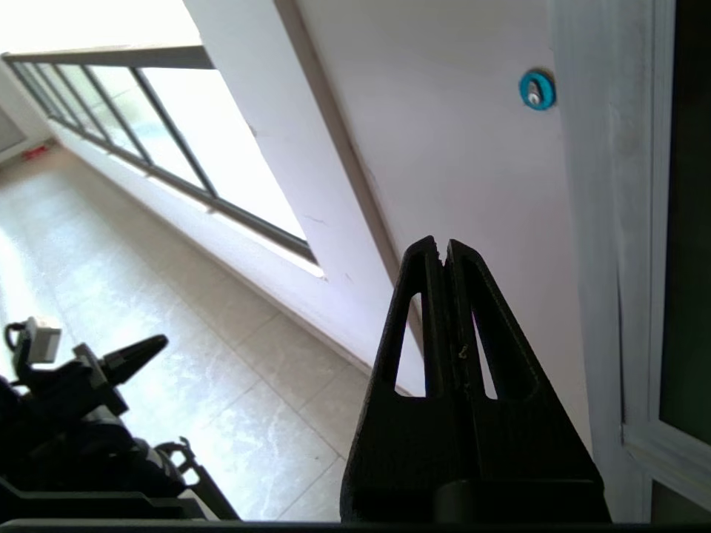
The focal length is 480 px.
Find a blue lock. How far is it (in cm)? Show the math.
Position in the image: (538, 95)
Opposite edges: (538, 69), (538, 109)
Size in the image = 109 − 69 = 40 px
Actual size ≈ 4.9 cm
Depth = focal length × actual size ÷ size in the image = 480 × 4.9 ÷ 40 = 58.8 cm
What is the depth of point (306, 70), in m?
0.94
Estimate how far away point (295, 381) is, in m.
2.03
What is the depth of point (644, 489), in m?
0.54
